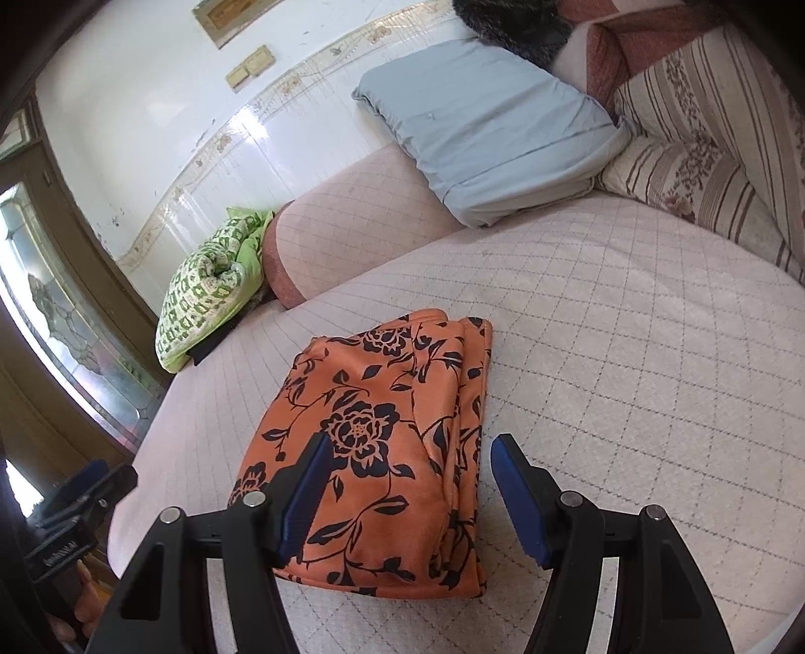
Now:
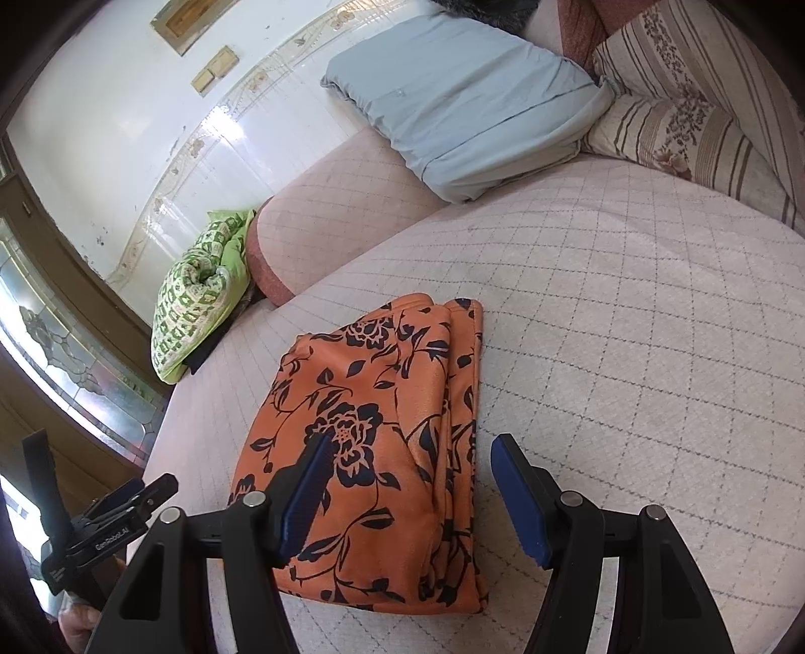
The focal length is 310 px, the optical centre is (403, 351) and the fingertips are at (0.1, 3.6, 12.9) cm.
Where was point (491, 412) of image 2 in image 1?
[495, 421]
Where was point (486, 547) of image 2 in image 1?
[485, 539]
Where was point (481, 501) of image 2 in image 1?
[482, 498]
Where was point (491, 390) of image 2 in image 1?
[496, 401]
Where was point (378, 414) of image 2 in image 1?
[394, 413]
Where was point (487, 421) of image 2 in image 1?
[491, 428]
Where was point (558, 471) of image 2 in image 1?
[554, 474]
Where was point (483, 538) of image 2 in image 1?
[482, 532]
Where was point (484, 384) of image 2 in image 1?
[490, 395]
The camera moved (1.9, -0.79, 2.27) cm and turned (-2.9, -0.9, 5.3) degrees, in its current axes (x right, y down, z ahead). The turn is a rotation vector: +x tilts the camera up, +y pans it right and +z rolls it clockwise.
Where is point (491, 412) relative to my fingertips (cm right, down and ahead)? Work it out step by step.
Match in image 1: (495, 421)
Lens distortion: small
Without the rotation = (495, 421) rotated by (2.9, 0.9, -5.3) degrees = (505, 396)
Disparity in y = 396 - 412 = -16 px
Pixels from centre = 396 - 351 = 45 px
Depth = (focal length * move down - pixels from centre * move ahead) / disparity = (310 * (-0.79) - 45 * 2.27) / (-16) = (-244.9 - 102.15) / (-16) = -347.05 / (-16) = 21.7 cm
Right of the camera ≈ 6.4 cm
Down from the camera ≈ 4.5 cm
Offset = (right, down, depth) - fingertips = (6.4, 4.5, 21.7) - (0.1, 3.6, 12.9) = (6.3, 0.9, 8.8) cm
Between the fingers? no
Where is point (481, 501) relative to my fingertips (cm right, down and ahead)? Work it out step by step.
Match in image 1: (482, 498)
Lens distortion: large, but it mostly cancels out here
Without the rotation = (482, 498) rotated by (2.9, 0.9, -5.3) degrees = (498, 472)
Disparity in y = 472 - 501 = -29 px
Pixels from centre = 472 - 351 = 121 px
Depth = (focal length * move down - pixels from centre * move ahead) / disparity = (310 * (-0.79) - 121 * 2.27) / (-29) = (-244.9 - 274.67) / (-29) = -519.57 / (-29) = 17.9 cm
Right of the camera ≈ 5.1 cm
Down from the camera ≈ 9.7 cm
Offset = (right, down, depth) - fingertips = (5.1, 9.7, 17.9) - (0.1, 3.6, 12.9) = (5.0, 6.1, 5.0) cm
Between the fingers? no
